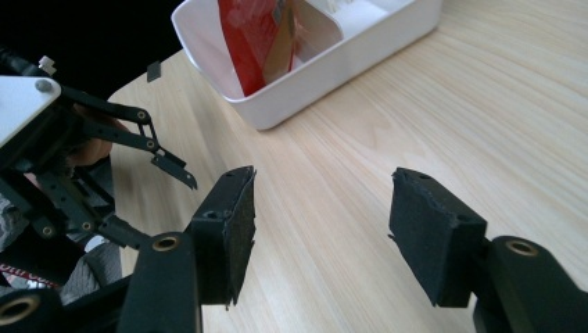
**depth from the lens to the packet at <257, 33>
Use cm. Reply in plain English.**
The camera is separated from the packet at <257, 33> by 24.2 centimeters.

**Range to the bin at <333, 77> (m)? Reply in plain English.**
The bin at <333, 77> lies at roughly 0.271 meters from the camera.

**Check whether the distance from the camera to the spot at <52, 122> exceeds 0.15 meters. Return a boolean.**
true

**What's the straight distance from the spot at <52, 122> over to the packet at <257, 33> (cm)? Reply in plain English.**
Between the spot at <52, 122> and the packet at <257, 33>, the distance is 15.9 centimeters.

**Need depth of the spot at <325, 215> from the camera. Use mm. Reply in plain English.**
From where the picture was taken, the spot at <325, 215> is about 226 millimeters away.

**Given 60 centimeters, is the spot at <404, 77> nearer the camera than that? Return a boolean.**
true

